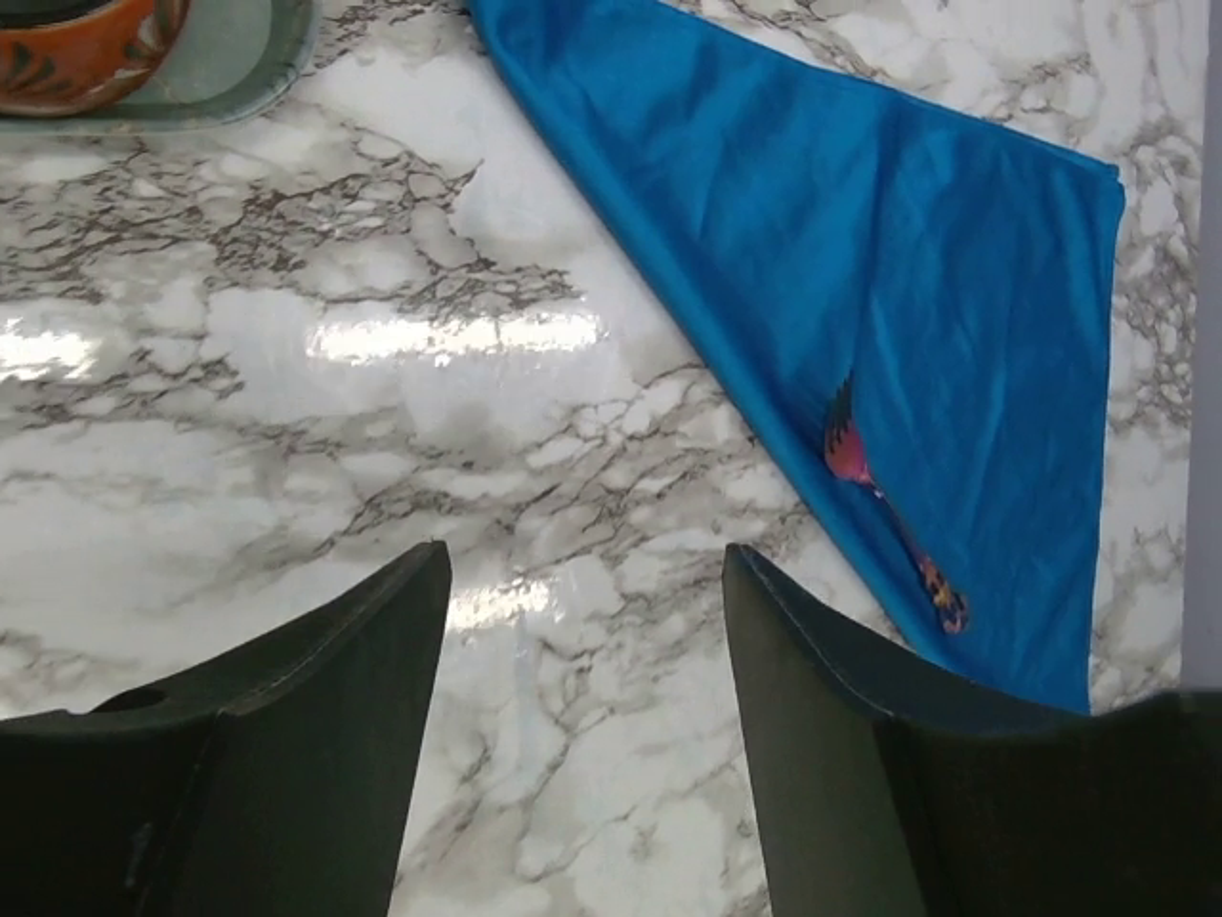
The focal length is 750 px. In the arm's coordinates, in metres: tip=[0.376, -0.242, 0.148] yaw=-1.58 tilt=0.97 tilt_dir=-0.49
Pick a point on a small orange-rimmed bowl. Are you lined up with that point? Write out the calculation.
Small orange-rimmed bowl: at (73, 56)
Going straight down, the gripper lands at: (393, 507)
Gap right in the image: about -0.083 m
Gap up in the image: about 0.104 m
Image right, in the arm's axes = (cos(yaw), sin(yaw)) = (cos(-1.58), sin(-1.58)) = (-0.009, -1.000)
Image up, in the arm's axes = (-sin(yaw), cos(yaw)) = (1.000, -0.009)
Move = gap right * image right + gap up * image up = -0.083 * (-0.009, -1.000) + 0.104 * (1.000, -0.009) = (0.105, 0.082) m
New position = tip + move = (0.376, -0.242) + (0.105, 0.082) = (0.481, -0.160) m
Distance to move = sqrt(0.105^2 + 0.082^2) = 0.133 m
Lined up (within 0.02 m)? 0.133 >= 0.02, so no
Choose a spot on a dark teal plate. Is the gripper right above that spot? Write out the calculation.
Dark teal plate: at (239, 56)
Going straight down, the gripper lands at: (393, 507)
Gap right in the image: about -0.045 m
Gap up in the image: about 0.134 m
Image right, in the arm's axes = (cos(yaw), sin(yaw)) = (cos(-1.58), sin(-1.58)) = (-0.009, -1.000)
Image up, in the arm's axes = (-sin(yaw), cos(yaw)) = (1.000, -0.009)
Move = gap right * image right + gap up * image up = -0.045 * (-0.009, -1.000) + 0.134 * (1.000, -0.009) = (0.134, 0.044) m
New position = tip + move = (0.376, -0.242) + (0.134, 0.044) = (0.510, -0.198) m
Distance to move = sqrt(0.134^2 + 0.044^2) = 0.141 m
Lined up (within 0.02 m)? 0.141 >= 0.02, so no
